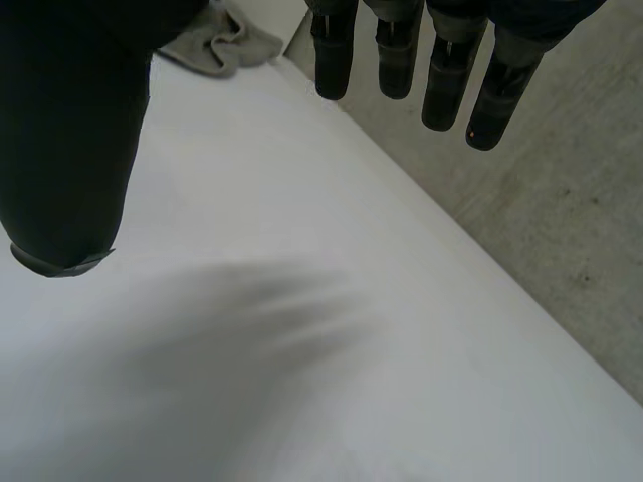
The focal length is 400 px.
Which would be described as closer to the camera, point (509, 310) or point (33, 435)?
point (33, 435)

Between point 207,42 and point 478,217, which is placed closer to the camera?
point 207,42

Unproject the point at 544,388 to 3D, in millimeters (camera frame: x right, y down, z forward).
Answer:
(229, 153, 398)

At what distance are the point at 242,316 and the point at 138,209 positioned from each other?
0.096 meters

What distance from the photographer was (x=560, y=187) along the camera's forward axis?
612mm

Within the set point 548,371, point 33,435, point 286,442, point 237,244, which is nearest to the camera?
point 33,435

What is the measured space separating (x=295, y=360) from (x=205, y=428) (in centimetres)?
6.8

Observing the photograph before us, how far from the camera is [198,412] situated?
180 millimetres

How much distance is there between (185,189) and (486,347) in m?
0.316

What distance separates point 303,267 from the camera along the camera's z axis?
30.6 centimetres

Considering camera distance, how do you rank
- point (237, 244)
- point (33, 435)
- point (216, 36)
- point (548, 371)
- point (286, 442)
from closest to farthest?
point (33, 435) → point (286, 442) → point (237, 244) → point (548, 371) → point (216, 36)

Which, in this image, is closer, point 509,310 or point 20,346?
point 20,346

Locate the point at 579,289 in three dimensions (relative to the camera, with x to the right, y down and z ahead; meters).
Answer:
(0.399, 0.080, 0.600)

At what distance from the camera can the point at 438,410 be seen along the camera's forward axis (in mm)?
271

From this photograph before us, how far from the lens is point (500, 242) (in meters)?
0.669

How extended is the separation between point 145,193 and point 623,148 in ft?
2.089

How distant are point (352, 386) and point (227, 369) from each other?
0.266 feet

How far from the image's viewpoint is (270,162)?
16.34 inches

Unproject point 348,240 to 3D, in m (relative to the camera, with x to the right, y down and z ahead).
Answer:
(0.029, 0.003, 0.384)

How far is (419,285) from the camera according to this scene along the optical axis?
0.404 metres

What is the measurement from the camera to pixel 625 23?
21.95 inches

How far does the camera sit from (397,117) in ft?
2.560

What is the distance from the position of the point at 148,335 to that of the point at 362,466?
12.8 cm
